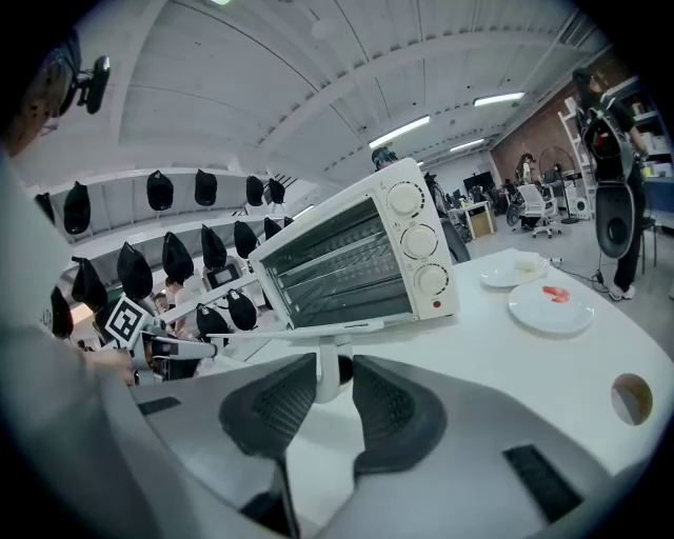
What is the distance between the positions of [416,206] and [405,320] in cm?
18.6

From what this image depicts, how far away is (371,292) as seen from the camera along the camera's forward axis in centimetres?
31.7

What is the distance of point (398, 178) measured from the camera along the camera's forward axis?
0.193m

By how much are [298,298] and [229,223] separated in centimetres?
89.2

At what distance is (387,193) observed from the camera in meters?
0.207

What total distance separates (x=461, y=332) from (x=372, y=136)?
3888mm

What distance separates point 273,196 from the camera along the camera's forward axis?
131.2cm

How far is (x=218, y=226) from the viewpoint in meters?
0.869

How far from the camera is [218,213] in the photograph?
139.2cm

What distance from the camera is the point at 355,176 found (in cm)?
442.2

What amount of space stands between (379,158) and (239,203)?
4.908ft

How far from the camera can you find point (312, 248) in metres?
0.334

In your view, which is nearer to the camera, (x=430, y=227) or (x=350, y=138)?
(x=430, y=227)

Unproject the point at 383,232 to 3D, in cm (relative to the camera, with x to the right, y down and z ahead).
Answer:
(7.9, -7.1, 25.8)

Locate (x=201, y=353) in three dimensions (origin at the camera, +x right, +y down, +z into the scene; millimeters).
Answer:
(-225, 131, 200)

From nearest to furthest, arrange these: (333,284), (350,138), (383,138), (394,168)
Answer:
1. (394,168)
2. (333,284)
3. (383,138)
4. (350,138)

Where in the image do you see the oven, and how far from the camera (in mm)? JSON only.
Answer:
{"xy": [348, 258], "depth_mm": 312}

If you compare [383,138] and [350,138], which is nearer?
[383,138]
